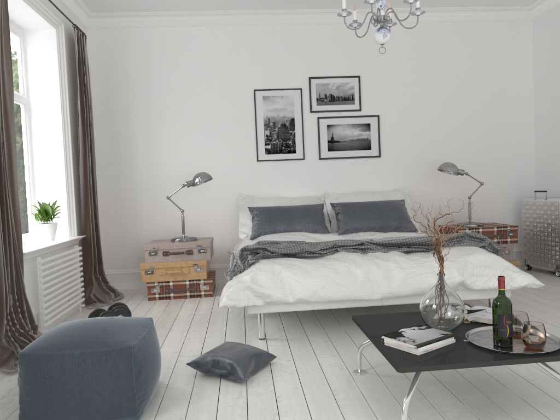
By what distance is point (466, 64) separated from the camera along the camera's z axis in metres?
5.66

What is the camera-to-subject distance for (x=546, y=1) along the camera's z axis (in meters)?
5.37

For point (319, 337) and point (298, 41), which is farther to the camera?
point (298, 41)

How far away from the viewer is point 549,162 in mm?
5509

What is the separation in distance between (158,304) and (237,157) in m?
1.87

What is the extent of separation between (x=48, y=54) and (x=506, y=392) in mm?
4532

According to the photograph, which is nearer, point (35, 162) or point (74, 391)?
point (74, 391)

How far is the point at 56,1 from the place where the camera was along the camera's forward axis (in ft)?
14.5

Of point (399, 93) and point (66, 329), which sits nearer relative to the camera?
point (66, 329)

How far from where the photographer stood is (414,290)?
3259 millimetres

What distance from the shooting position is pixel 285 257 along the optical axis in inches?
149

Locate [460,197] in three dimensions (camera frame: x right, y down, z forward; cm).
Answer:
(213, -15, 572)

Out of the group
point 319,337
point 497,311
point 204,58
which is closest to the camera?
point 497,311

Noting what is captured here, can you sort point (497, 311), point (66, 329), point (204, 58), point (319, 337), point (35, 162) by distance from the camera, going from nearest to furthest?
1. point (497, 311)
2. point (66, 329)
3. point (319, 337)
4. point (35, 162)
5. point (204, 58)

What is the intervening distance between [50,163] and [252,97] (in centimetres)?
223

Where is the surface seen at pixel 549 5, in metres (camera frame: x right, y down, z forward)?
(2.97, -2.25, 5.34)

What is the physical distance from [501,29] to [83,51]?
15.3ft

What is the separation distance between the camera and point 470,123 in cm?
569

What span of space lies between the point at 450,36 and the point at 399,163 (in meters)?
1.59

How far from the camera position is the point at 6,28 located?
3238 mm

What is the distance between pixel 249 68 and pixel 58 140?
217cm

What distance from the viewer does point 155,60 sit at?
212 inches

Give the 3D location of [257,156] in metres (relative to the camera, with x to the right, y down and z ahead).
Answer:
(-0.25, -0.60, 5.50)
